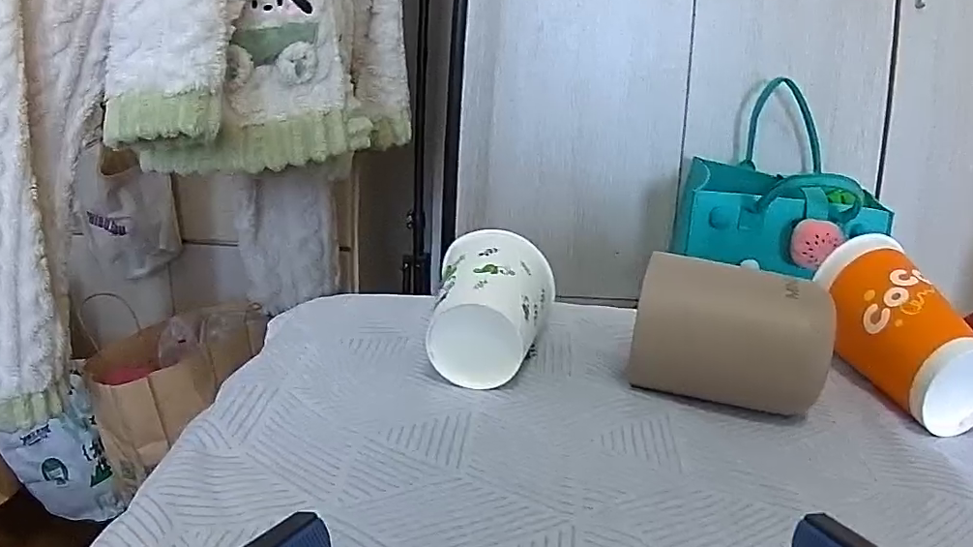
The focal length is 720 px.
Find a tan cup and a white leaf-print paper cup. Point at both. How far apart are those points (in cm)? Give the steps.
Tan cup: pixel (729, 335), depth ~ 36.6 cm
White leaf-print paper cup: pixel (489, 322), depth ~ 37.4 cm
Gap in the image plane ~ 12.4 cm
Depth gap = 37.4 - 36.6 = 0.8 cm
Distance = sqrt(gap in the image plane**2 + depth gap**2) = sqrt(12.4**2 + 0.8**2) = 12.4 cm
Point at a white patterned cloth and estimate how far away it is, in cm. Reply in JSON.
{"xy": [565, 490], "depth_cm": 30.5}
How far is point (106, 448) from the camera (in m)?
0.940
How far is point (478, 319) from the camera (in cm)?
37.3
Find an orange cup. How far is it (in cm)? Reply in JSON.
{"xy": [905, 345], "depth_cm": 38.8}
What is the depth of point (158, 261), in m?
1.197
